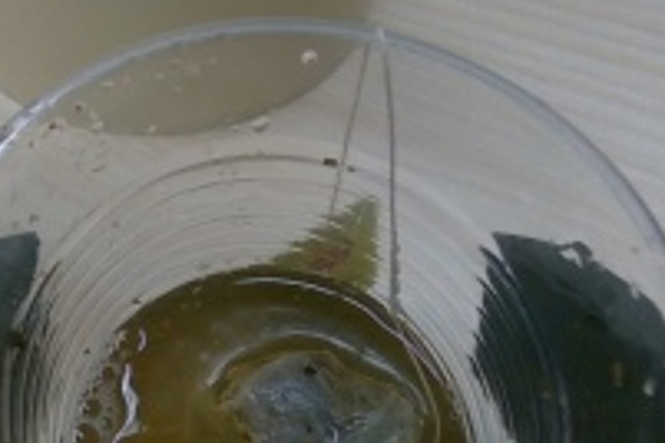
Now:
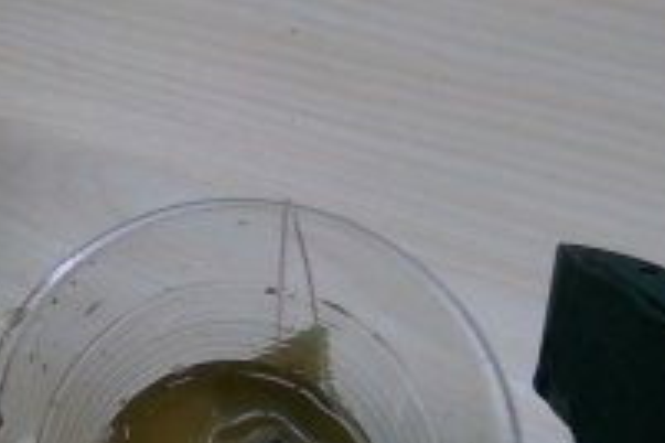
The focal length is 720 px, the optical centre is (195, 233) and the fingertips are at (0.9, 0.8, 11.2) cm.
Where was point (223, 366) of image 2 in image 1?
[259, 275]
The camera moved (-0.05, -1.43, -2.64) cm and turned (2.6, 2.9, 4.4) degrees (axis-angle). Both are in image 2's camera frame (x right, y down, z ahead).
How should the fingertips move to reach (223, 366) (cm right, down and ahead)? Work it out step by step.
Match in image 1: (259, 275)
Lens distortion: small
Corrected for the turn = (259, 275) rotated by (-2.6, -2.9, -4.4) degrees = (227, 304)
Parallax in y = 304 - 366 = -62 px
Pixels from centre = 304 - 233 = 71 px
Depth = (focal length * move down - pixels from centre * move ahead) / parallax = (720 * (-1.43) - 71 * (-2.64)) / (-62) = (-1029.6 - (-187.44)) / (-62) = -842.16 / (-62) = 13.6 cm
Right of the camera = (x - centre x) * depth / focal length = (223 - 195) * 13.6 / 720 = 0.5 cm
Down from the camera = (y - centre y) * depth / focal length = (366 - 233) * 13.6 / 720 = 2.5 cm
Offset = (right, down, depth) - fingertips = (0.5, 2.5, 13.6) - (0.9, 0.8, 11.2) = (-0.4, 1.7, 2.4) cm
Would closing now pinch that exact spot? no
